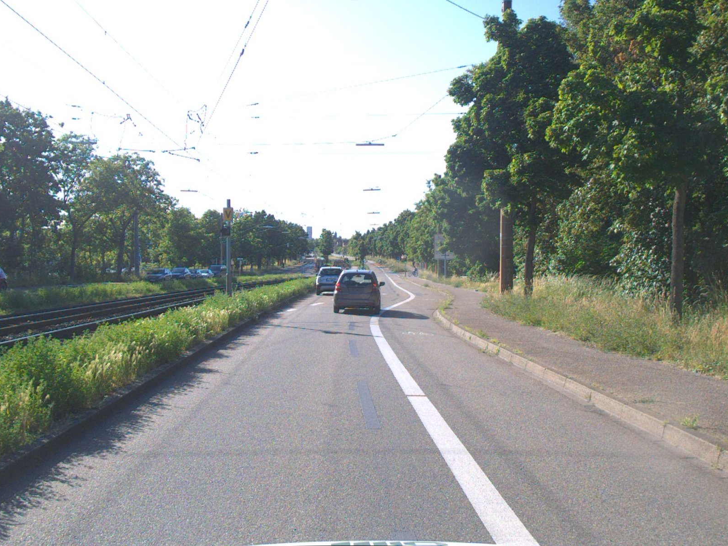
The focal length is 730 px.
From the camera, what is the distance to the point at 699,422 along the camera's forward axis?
691 centimetres

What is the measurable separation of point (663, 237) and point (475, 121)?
740cm

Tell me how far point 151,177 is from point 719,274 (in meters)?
63.1

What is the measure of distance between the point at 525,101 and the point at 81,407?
18.6 meters

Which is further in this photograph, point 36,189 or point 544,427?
point 36,189

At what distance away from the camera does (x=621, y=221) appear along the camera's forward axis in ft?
101

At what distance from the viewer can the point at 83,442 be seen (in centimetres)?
633

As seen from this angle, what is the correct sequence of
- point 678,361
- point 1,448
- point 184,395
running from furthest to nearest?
point 678,361 > point 184,395 > point 1,448

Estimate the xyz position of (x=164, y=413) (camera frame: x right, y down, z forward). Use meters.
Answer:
(-2.14, 1.44, 7.85)

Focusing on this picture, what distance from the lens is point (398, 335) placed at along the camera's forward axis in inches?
704

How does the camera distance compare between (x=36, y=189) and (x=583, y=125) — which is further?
(x=36, y=189)

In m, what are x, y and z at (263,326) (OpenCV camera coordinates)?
(-2.76, 1.40, 20.21)

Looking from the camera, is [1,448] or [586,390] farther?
[586,390]

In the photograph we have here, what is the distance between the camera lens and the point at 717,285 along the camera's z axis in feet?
66.5

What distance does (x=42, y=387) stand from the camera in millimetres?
6520

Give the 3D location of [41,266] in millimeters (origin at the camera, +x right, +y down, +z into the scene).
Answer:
(-26742, -519, 60489)

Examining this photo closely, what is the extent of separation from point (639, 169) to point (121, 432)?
10.3 meters

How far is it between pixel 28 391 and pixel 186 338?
566 cm

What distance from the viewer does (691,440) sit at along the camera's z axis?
6.72 metres

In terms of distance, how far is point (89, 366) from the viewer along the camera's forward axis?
7.98m

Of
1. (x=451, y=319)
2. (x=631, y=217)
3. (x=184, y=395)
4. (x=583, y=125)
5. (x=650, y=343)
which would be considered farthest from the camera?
(x=631, y=217)

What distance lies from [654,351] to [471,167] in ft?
44.4

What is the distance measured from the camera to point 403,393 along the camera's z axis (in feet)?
30.4
